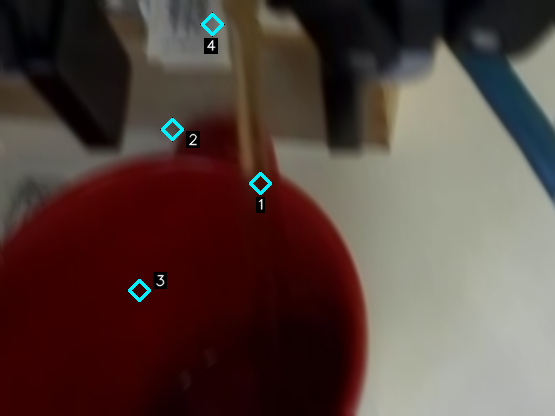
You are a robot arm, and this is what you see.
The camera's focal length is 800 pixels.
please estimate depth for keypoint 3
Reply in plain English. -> In camera coordinates, keypoint 3 has a depth of 23.2 cm.
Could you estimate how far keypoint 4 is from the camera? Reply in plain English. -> The distance between the lens and keypoint 4 is 26.3 cm.
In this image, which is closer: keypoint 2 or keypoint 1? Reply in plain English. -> Weighing keypoint 2 against keypoint 1 for camera distance, the nearer is keypoint 1.
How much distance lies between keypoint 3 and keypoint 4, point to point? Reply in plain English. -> The distance separating keypoint 3 and keypoint 4 is roughly 9.0 cm.
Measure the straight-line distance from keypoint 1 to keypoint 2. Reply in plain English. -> A straight line from keypoint 1 to keypoint 2 would be 15.5 cm long.
